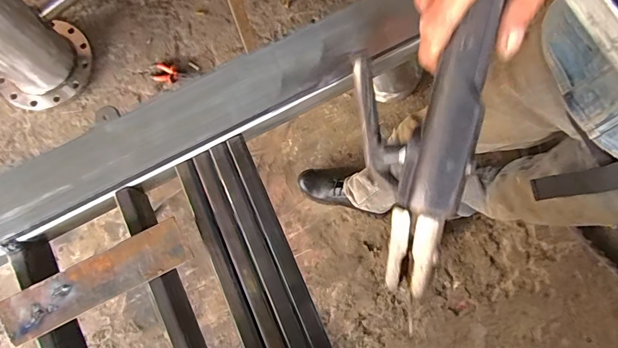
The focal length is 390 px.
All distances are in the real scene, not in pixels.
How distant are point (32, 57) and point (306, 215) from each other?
38.53 inches

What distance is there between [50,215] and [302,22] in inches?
51.47

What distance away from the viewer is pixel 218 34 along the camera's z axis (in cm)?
142.8

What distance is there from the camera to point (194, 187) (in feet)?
0.975

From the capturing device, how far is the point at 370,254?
1238 mm

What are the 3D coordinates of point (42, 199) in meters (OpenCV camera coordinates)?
(-0.195, 0.019, 0.288)

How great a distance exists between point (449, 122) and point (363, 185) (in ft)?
2.797

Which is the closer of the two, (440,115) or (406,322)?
(440,115)

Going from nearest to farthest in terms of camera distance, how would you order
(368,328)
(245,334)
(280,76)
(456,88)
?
1. (456,88)
2. (245,334)
3. (280,76)
4. (368,328)

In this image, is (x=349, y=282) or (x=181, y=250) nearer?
(x=181, y=250)

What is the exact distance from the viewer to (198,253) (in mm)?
1280

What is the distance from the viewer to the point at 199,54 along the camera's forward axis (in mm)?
1412

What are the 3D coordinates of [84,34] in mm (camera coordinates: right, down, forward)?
(-821, -508, 1446)

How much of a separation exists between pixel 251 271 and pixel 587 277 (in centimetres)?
133.4

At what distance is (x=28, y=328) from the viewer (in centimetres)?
26.5

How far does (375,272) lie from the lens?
122.3 centimetres

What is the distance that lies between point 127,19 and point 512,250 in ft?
5.104

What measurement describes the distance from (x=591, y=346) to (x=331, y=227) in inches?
33.43

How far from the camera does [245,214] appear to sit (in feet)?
0.959

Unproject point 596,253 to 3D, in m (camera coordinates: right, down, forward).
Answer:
(0.905, 0.252, 1.243)

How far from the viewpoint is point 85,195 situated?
0.288 meters

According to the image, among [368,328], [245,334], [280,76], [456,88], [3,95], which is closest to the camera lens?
[456,88]

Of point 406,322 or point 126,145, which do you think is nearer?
point 126,145
